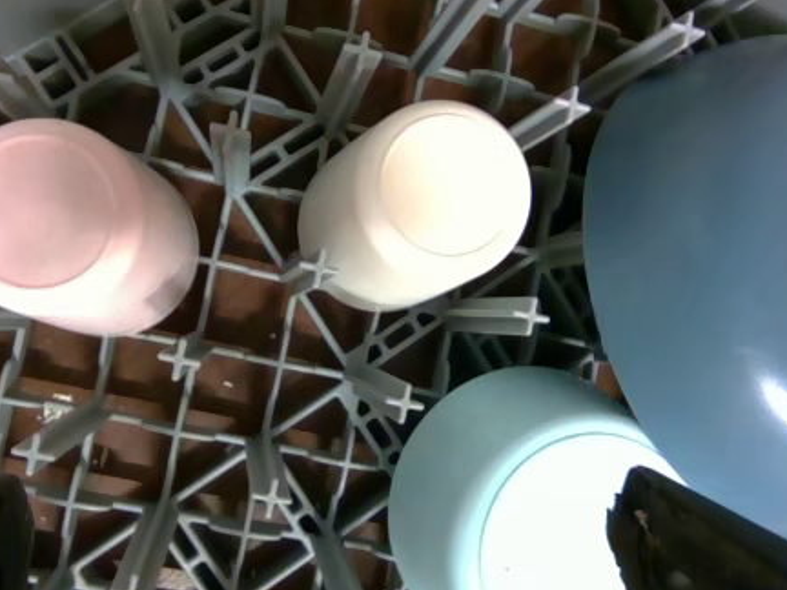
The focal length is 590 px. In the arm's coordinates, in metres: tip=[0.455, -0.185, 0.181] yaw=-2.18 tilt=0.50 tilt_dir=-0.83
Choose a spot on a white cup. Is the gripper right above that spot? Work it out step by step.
White cup: at (416, 206)
Where the gripper would land: (267, 408)
Gap right in the picture ≈ 0.040 m
Gap up in the picture ≈ 0.070 m
Picture right, in the arm's axes = (cos(yaw), sin(yaw)) = (cos(-2.18), sin(-2.18)) = (-0.572, -0.820)
Picture up, in the arm's axes = (-sin(yaw), cos(yaw)) = (0.820, -0.572)
Move = gap right * picture right + gap up * picture up = 0.040 * (-0.572, -0.820) + 0.070 * (0.820, -0.572) = (0.035, -0.073) m
Target = tip + move = (0.455, -0.185) + (0.035, -0.073) = (0.490, -0.258) m
Distance to move = sqrt(0.035^2 + (-0.073)^2) = 0.081 m
Lined up (within 0.02 m)? 0.081 >= 0.02, so no
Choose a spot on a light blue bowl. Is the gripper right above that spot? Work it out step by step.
Light blue bowl: at (744, 183)
Where the gripper would land: (267, 408)
Gap right in the picture ≈ 0.146 m
Gap up in the picture ≈ 0.081 m
Picture right, in the arm's axes = (cos(yaw), sin(yaw)) = (cos(-2.18), sin(-2.18)) = (-0.572, -0.820)
Picture up, in the arm's axes = (-sin(yaw), cos(yaw)) = (0.820, -0.572)
Move = gap right * picture right + gap up * picture up = 0.146 * (-0.572, -0.820) + 0.081 * (0.820, -0.572) = (-0.017, -0.166) m
Target = tip + move = (0.455, -0.185) + (-0.017, -0.166) = (0.438, -0.351) m
Distance to move = sqrt((-0.017)^2 + (-0.166)^2) = 0.167 m
Lined up (within 0.02 m)? 0.167 >= 0.02, so no
